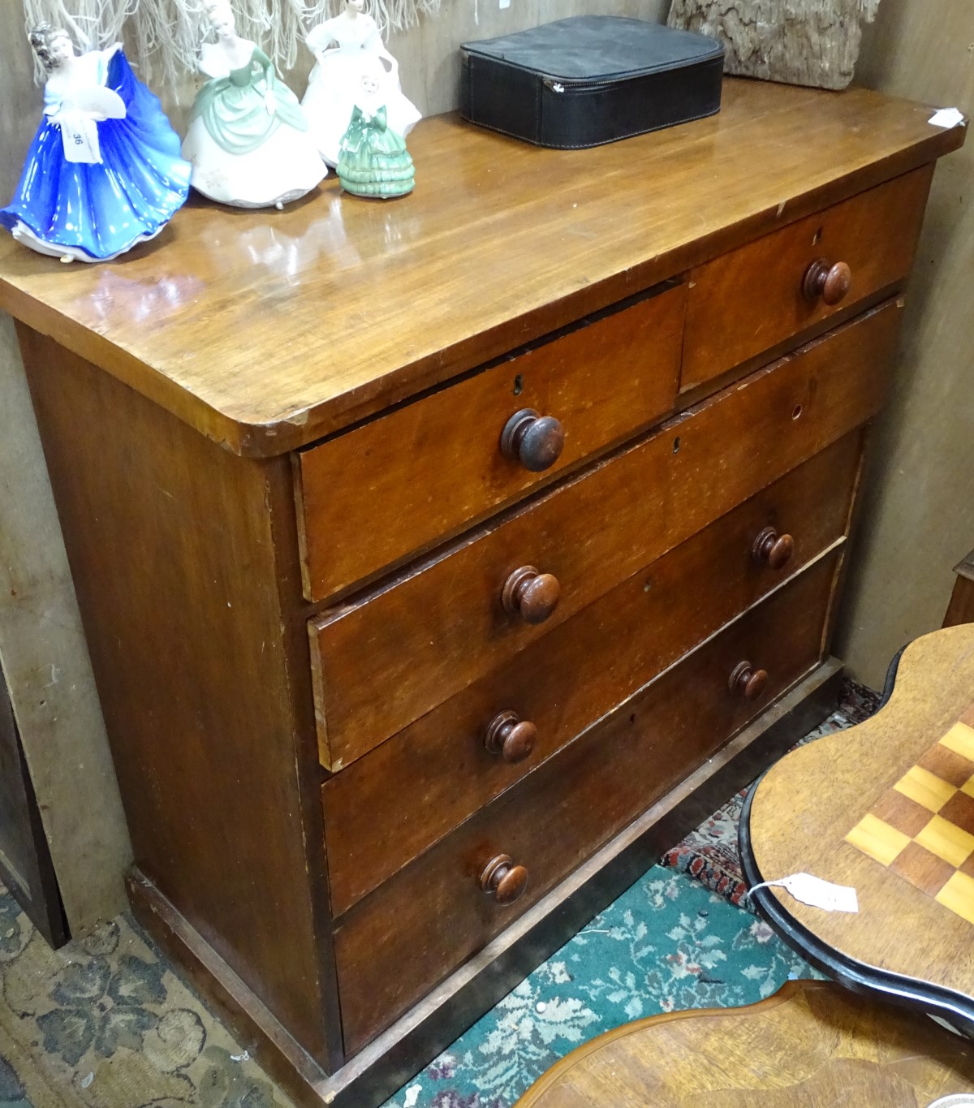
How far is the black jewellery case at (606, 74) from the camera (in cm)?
121.4
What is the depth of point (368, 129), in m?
1.052
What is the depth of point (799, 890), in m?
0.831
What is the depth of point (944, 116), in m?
1.283
